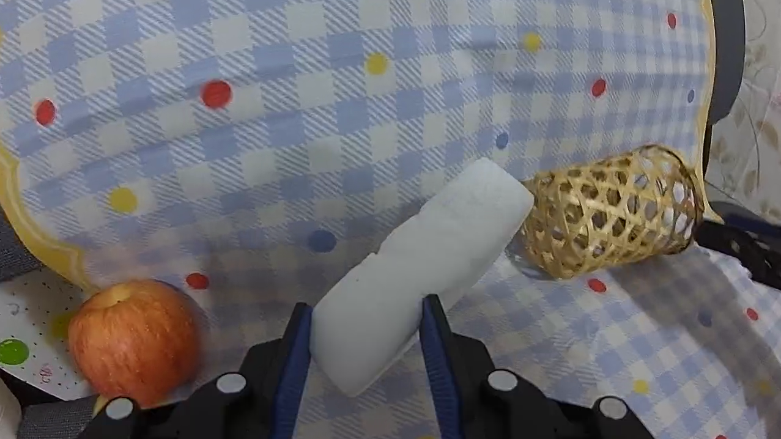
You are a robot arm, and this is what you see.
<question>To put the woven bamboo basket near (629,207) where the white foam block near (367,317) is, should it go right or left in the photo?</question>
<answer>Left</answer>
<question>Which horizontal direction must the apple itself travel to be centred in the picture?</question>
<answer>Right</answer>
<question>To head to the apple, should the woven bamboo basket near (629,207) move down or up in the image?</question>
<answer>Down</answer>
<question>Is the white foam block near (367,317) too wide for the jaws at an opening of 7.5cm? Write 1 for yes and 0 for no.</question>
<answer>0</answer>
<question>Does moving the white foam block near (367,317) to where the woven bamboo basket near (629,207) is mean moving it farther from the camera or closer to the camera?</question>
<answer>Farther</answer>
